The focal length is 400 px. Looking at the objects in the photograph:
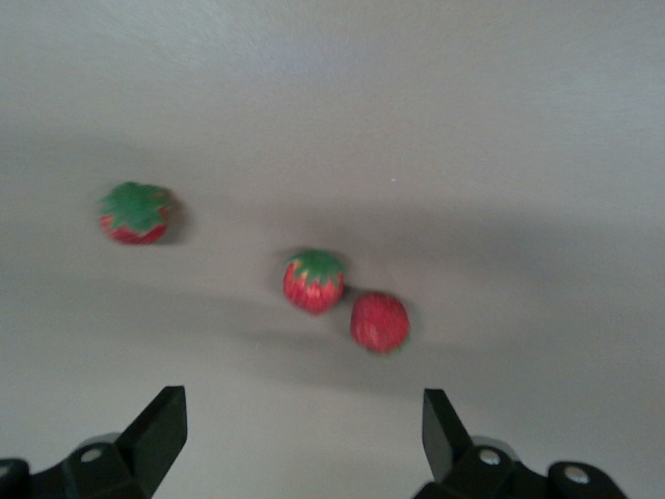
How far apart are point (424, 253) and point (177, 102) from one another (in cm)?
15.0

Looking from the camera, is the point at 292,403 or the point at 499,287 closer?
the point at 499,287

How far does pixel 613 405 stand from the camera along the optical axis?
0.25 meters

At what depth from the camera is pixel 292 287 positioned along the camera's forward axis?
0.671 ft

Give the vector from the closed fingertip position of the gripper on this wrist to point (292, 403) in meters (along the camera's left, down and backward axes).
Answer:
(0.016, 0.036, -0.089)

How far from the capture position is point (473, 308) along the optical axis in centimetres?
23.1

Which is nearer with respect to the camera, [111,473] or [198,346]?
[111,473]

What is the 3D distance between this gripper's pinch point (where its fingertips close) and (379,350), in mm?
64

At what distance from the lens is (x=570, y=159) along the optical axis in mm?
203

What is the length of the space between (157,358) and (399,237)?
16.3cm

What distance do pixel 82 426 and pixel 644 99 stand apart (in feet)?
1.23

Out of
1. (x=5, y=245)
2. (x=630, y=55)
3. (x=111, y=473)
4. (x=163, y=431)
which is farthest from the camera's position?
(x=5, y=245)

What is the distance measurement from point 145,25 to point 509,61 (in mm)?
173

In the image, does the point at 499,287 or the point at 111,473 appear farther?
the point at 499,287

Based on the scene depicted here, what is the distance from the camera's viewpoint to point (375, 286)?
0.23m

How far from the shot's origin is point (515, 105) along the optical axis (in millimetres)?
196

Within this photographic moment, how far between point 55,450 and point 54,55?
0.807 ft

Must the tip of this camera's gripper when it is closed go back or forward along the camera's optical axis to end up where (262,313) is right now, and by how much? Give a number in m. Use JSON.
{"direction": "forward", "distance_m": 0.070}

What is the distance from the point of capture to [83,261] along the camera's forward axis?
0.739ft

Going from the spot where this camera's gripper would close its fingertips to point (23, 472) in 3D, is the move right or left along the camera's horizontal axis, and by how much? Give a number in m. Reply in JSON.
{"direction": "left", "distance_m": 0.069}

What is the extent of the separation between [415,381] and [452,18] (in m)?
0.20

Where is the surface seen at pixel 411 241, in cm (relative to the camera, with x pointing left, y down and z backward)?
(-4.2, -0.5, -21.9)

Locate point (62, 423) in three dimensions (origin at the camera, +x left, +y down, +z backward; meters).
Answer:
(0.178, 0.113, -0.261)

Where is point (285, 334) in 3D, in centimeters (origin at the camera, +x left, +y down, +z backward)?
(2.9, 4.9, -23.8)

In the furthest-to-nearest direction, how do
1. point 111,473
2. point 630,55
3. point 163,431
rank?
point 630,55, point 163,431, point 111,473

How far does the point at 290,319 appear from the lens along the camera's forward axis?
0.23m

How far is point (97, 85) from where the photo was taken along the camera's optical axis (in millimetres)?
196
